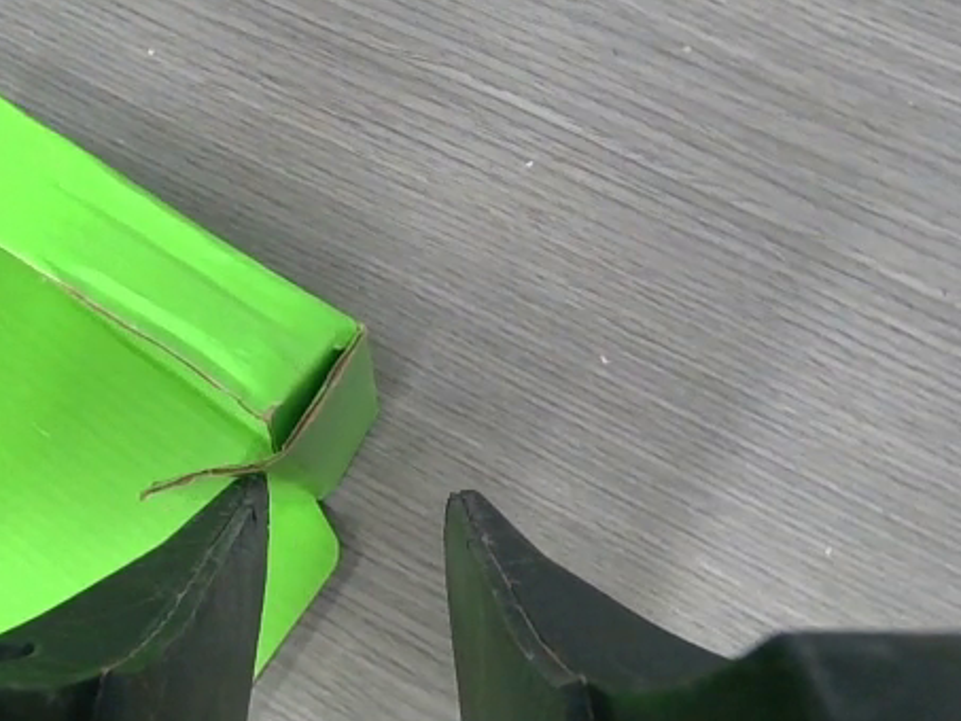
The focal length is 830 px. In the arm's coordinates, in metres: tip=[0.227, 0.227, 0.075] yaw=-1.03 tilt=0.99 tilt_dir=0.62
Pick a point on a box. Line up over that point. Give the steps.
Box: at (47, 382)
Where the gripper would land: (386, 501)
Gap right in the image ≈ -0.089 m
Gap up in the image ≈ 0.030 m
Image right, in the arm's axes = (cos(yaw), sin(yaw)) = (cos(-1.03), sin(-1.03)) = (0.515, -0.857)
Image up, in the arm's axes = (-sin(yaw), cos(yaw)) = (0.857, 0.515)
Move = gap right * image right + gap up * image up = -0.089 * (0.515, -0.857) + 0.030 * (0.857, 0.515) = (-0.020, 0.092) m
New position = tip + move = (0.227, 0.227) + (-0.020, 0.092) = (0.207, 0.319) m
Length of the move = sqrt((-0.020)^2 + 0.092^2) = 0.094 m
Lined up to begin with (within 0.02 m)? 0.094 >= 0.02, so no
